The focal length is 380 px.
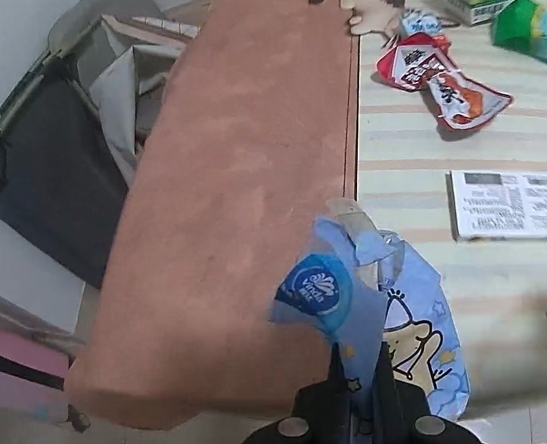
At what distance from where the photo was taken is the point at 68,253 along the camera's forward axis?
108.5 centimetres

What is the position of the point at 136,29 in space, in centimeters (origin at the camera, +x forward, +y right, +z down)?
(104.0, -46.9, -61.1)

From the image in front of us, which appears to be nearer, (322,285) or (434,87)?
(322,285)

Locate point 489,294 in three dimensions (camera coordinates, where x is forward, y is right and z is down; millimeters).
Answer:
(270, 177, 59)

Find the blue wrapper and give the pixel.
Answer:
[384,323]

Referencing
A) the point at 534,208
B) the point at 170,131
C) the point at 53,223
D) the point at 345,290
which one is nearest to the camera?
the point at 345,290

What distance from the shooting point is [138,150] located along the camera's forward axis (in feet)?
3.757

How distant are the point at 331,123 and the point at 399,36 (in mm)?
210

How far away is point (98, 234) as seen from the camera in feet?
3.750

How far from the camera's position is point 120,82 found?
102.1cm

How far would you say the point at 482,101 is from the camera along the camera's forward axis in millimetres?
369

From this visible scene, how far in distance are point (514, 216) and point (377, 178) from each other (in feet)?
0.456

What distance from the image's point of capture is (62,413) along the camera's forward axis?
1.012 m

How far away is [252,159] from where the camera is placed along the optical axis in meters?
0.419

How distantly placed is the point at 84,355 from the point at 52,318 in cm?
91.3

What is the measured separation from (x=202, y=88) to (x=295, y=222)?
296mm

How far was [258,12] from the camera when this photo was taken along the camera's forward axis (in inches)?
25.05

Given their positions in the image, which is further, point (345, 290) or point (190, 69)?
point (190, 69)
